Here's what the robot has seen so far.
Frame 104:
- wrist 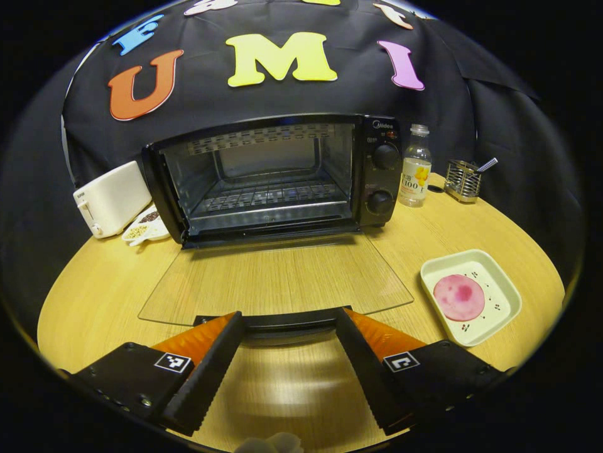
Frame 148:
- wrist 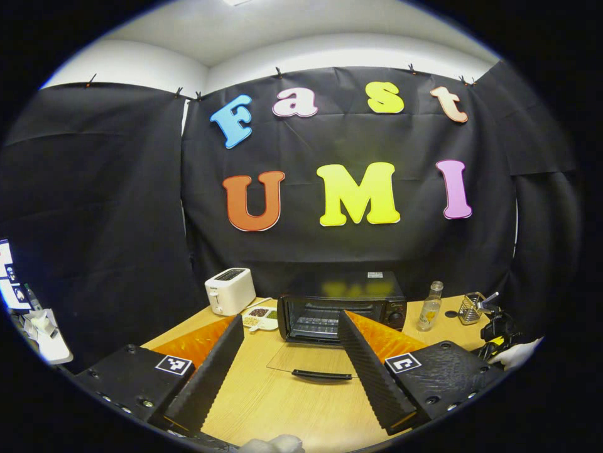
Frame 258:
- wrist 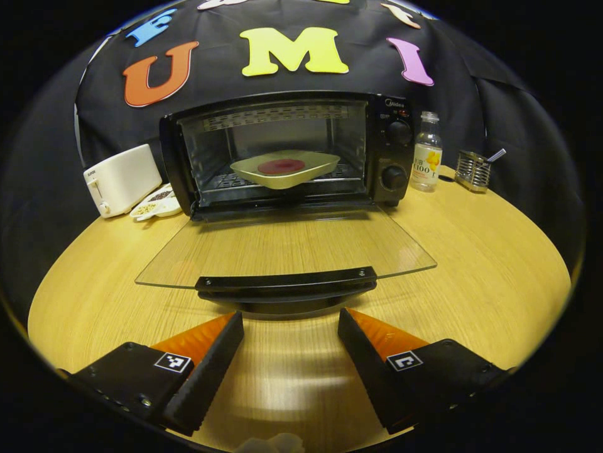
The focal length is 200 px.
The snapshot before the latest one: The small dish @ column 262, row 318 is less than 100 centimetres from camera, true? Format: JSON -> {"answer": true}
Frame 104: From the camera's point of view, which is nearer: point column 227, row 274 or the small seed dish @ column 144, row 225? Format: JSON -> {"answer": "point column 227, row 274"}
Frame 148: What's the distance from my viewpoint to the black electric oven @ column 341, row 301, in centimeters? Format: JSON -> {"answer_cm": 42.4}
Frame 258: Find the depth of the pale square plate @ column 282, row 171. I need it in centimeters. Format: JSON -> {"answer_cm": 25.4}
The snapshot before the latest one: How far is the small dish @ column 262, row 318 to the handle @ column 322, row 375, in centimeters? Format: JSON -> {"answer_cm": 33.4}
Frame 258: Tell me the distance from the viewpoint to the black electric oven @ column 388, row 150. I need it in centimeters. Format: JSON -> {"answer_cm": 21.7}
